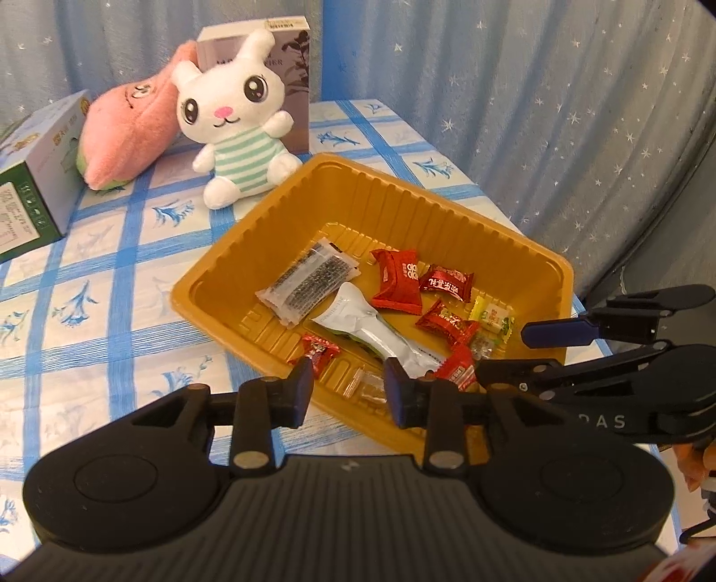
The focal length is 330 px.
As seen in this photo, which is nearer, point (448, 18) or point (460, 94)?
point (448, 18)

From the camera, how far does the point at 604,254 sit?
94.8cm

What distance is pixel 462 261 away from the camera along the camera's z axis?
0.306 metres

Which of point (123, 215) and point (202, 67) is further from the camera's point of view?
point (123, 215)

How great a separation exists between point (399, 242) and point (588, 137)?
0.764 metres

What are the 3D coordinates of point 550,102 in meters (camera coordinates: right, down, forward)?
(0.479, -0.431, 0.604)

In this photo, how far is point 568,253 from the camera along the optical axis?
3.399 feet

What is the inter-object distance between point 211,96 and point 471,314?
1.093ft

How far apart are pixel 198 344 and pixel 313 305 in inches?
4.10

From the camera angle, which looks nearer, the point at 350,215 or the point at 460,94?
the point at 350,215

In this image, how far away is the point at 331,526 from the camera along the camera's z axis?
44 mm

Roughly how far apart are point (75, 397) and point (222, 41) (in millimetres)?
397

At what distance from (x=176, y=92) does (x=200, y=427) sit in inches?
15.99

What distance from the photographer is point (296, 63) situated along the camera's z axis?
0.334 metres

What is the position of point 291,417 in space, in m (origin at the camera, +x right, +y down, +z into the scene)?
(-0.017, 0.040, 0.092)

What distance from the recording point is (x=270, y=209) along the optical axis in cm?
27.0

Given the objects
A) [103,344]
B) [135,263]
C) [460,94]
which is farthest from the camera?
[460,94]

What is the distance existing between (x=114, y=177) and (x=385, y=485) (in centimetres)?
43.1

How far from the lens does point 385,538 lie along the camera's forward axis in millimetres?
41

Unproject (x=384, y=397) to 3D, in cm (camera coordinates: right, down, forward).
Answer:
(2.6, 8.5, 23.9)

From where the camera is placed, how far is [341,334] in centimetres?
25.2

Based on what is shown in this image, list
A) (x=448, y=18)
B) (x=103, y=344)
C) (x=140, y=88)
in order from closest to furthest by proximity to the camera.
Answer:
(x=103, y=344), (x=140, y=88), (x=448, y=18)

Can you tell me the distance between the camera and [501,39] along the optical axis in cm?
46.4
